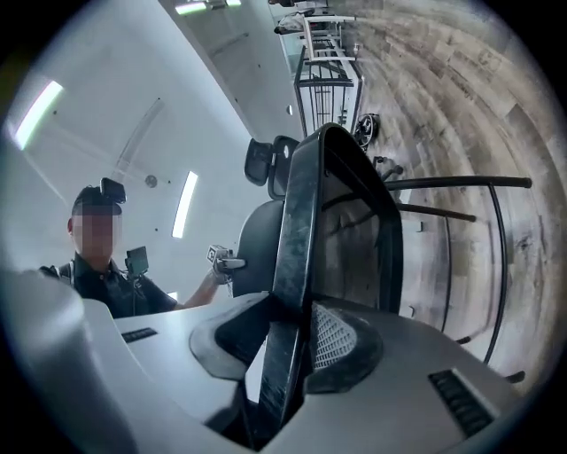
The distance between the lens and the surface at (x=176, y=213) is 185.1 centimeters.
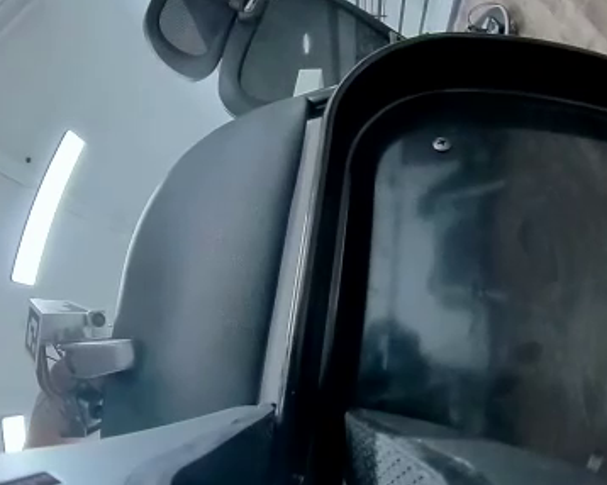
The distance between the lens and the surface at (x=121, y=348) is 18.9 centimeters.
